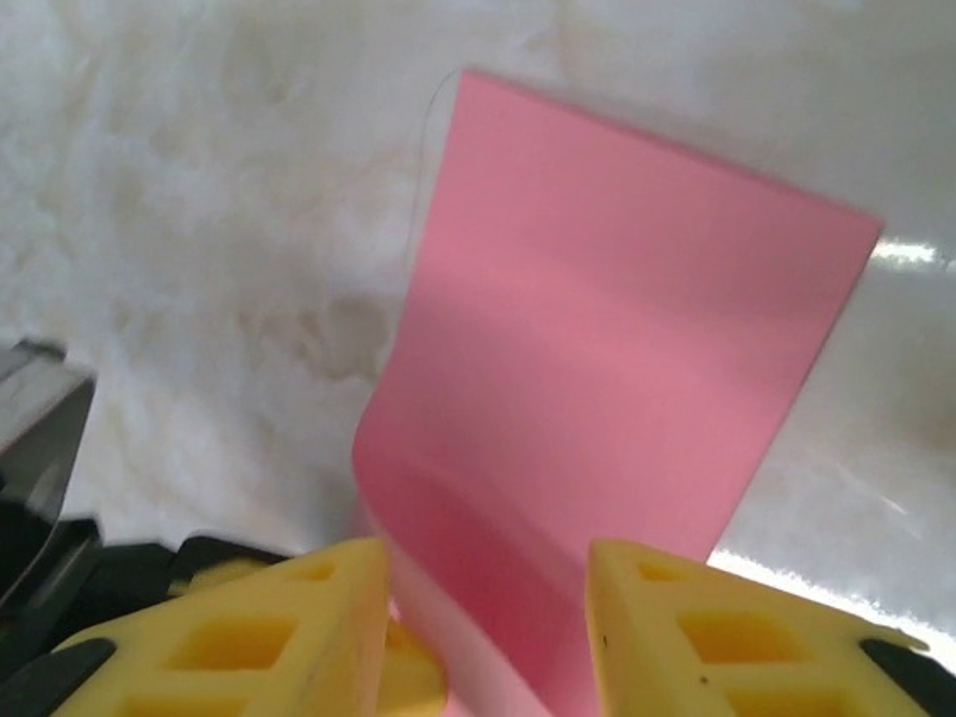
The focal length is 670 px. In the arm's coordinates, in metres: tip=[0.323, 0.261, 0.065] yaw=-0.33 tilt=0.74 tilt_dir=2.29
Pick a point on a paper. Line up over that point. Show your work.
Paper: pixel (626, 300)
Spot straight below the gripper: (657, 464)
Error right in the picture ≈ -0.006 m
Error up in the picture ≈ 0.034 m
Picture right, in the arm's axes = (cos(yaw), sin(yaw)) = (cos(-0.33), sin(-0.33)) = (0.946, -0.324)
Picture up, in the arm's axes = (-sin(yaw), cos(yaw)) = (0.324, 0.946)
Move = error right × picture right + error up × picture up = -0.006 × (0.946, -0.324) + 0.034 × (0.324, 0.946) = (0.005, 0.034) m
Goal = tip + move = (0.323, 0.261) + (0.005, 0.034) = (0.328, 0.295) m
Distance to move = √(0.005² + 0.034²) = 0.034 m
Lined up before the move (within 0.02 m)? 0.034 ≥ 0.02, so no
